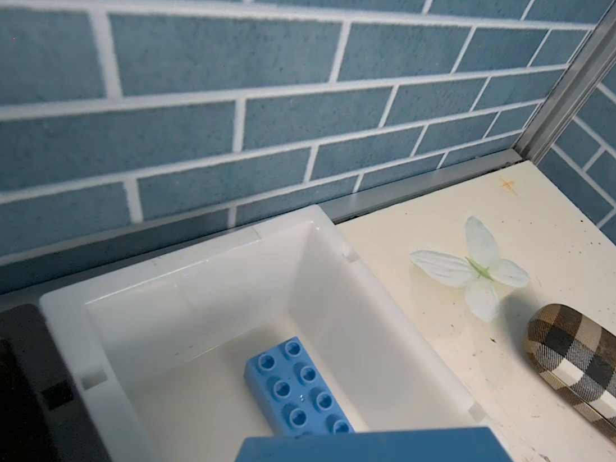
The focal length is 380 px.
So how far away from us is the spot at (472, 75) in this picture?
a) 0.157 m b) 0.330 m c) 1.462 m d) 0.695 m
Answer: b
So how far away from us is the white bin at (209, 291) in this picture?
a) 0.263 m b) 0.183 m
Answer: b
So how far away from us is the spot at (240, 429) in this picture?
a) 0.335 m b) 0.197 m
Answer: b
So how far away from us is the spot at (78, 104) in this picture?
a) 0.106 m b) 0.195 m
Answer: b
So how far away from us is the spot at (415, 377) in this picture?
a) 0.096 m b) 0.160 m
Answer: b
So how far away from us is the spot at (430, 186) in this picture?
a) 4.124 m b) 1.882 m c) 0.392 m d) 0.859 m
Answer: c
